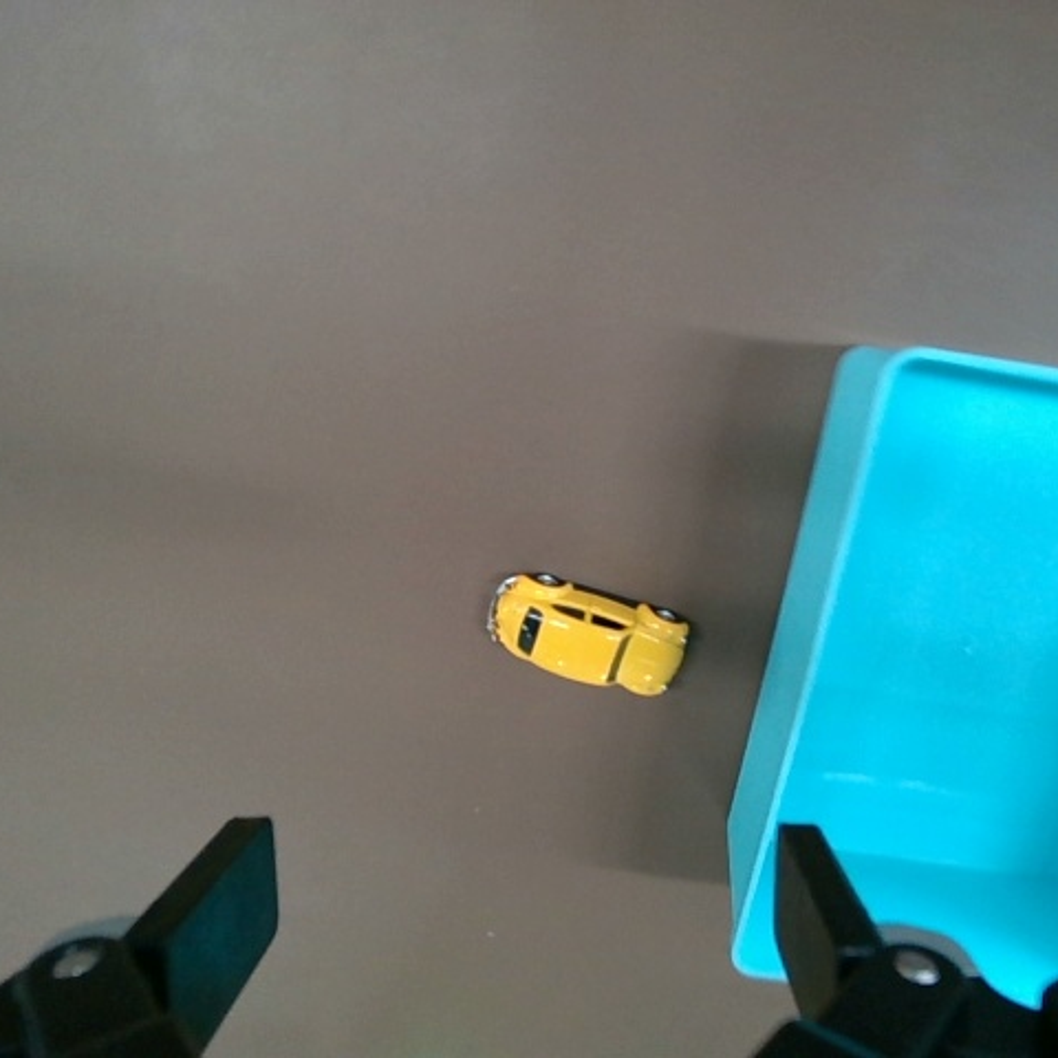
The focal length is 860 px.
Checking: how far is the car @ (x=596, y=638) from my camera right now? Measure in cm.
45.0 cm.
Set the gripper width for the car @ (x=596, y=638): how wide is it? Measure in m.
0.050 m.
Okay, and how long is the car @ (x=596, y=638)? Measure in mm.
110 mm.
